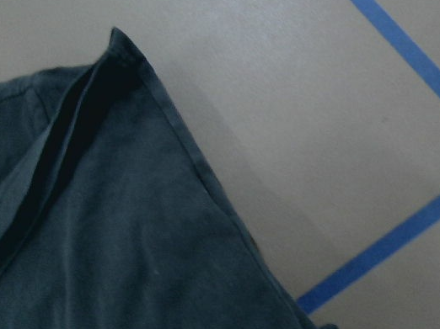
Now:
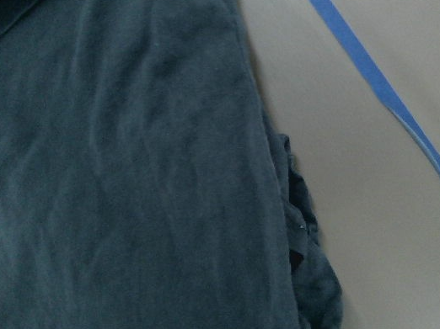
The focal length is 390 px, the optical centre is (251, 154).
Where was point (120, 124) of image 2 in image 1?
out of view
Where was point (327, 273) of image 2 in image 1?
out of view
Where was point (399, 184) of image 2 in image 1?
out of view
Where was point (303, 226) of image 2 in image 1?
out of view
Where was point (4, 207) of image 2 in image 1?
out of view
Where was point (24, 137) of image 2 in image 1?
out of view
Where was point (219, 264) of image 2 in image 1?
out of view
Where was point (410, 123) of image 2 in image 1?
out of view
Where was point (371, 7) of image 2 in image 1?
out of view
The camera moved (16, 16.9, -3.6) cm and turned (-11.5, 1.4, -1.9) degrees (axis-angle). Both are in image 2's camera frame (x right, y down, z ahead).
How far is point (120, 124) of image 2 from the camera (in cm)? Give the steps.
In image 1: out of view, so can't triangulate
Depth by eye ~ 24.3 cm
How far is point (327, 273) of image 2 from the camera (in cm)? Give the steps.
In image 1: out of view, so can't triangulate
Depth by eye ~ 22.1 cm
